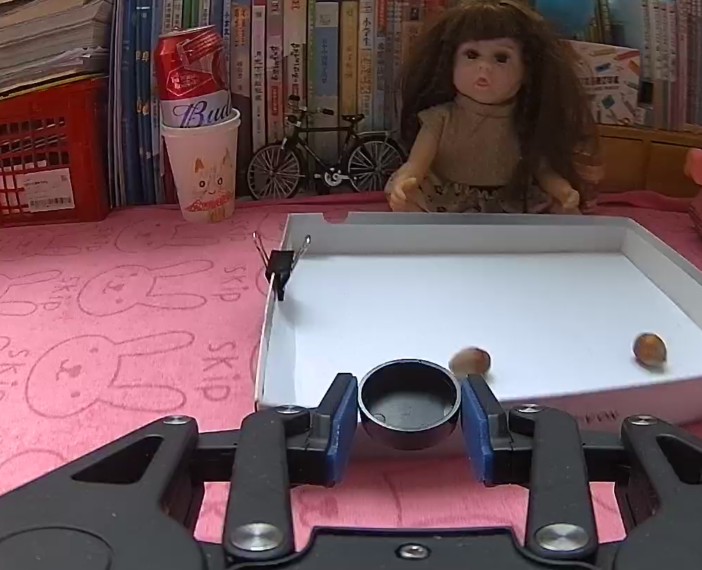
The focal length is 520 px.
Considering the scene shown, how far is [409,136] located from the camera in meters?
0.513

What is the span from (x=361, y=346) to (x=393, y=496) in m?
0.111

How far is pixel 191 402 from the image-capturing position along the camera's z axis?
0.862 ft

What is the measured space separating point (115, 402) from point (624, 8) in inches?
26.68

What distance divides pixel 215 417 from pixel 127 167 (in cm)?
36.4

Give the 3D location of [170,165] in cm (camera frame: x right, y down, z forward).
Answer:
(-17.5, -11.2, 46.9)

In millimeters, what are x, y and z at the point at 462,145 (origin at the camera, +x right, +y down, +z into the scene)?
(104, -133, 473)

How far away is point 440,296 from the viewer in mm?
361

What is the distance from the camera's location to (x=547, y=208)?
1.518 feet

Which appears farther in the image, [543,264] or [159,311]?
[543,264]

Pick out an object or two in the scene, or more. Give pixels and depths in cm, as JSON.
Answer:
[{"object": "black cap", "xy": [408, 401], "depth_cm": 16.3}, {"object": "doll", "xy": [489, 115], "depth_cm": 45.6}, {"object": "binder clip", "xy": [280, 265], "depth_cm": 32.4}]

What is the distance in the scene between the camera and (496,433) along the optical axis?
10.2 cm

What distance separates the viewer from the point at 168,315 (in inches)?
13.39

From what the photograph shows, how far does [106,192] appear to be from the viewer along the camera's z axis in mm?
517

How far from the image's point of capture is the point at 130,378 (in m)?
0.278

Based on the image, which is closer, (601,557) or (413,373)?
(601,557)

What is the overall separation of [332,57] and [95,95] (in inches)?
10.22

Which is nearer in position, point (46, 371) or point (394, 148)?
point (46, 371)
